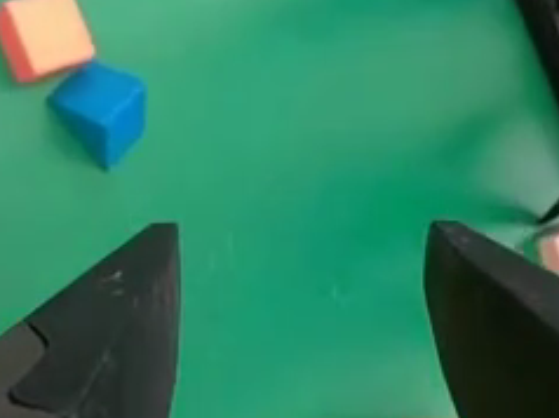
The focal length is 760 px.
### Give your best guess for how wide the small blue block @ <99, 95> is.
3.7 cm

### depth of the small blue block @ <99, 95>
30.7 cm

